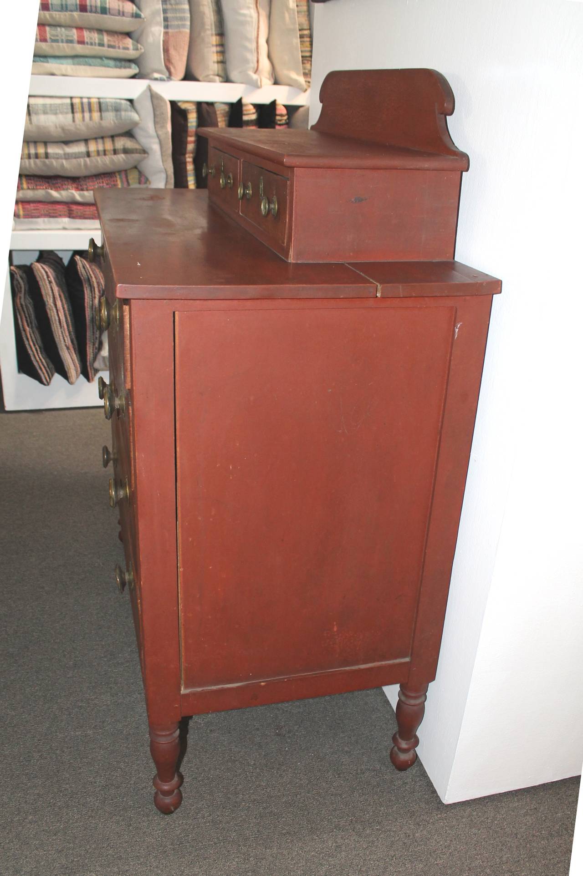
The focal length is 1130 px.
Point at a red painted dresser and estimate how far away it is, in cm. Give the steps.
Location: (292, 406)
Edge pixels: (171, 811), (334, 75)
Span in pixels = √((334 - 171)² + (811 - 75)²) = 754 px
Real span ≈ 131.0 cm
Distance from the camera = focal length × real span / span in pixels = 1130 × 131.0 / 754 = 196.3 cm
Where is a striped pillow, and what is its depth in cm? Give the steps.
Location: (75, 186)
Edge pixels: (16, 194), (147, 180)
Span in pixels = √((147 - 16)² + (194 - 180)²) = 132 px
Real span ≈ 43.8 cm
Distance from the camera = focal length × real span / span in pixels = 1130 × 43.8 / 132 = 375.0 cm
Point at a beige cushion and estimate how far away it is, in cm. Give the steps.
Location: (81, 156)
Edge pixels: (20, 161), (145, 151)
Span in pixels = √((145 - 20)² + (161 - 151)²) = 125 px
Real span ≈ 41.0 cm
Distance from the camera = focal length × real span / span in pixels = 1130 × 41.0 / 125 = 370.6 cm
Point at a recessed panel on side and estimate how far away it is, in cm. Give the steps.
Location: (304, 484)
Edge pixels: (268, 678), (338, 302)
Span in pixels = √((338 - 268)² + (678 - 302)²) = 382 px
Real span ≈ 66.3 cm
Distance from the camera = focal length × real span / span in pixels = 1130 × 66.3 / 382 = 196.1 cm
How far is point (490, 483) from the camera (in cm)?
200.8
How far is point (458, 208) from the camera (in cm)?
200.4
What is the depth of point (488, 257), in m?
1.948
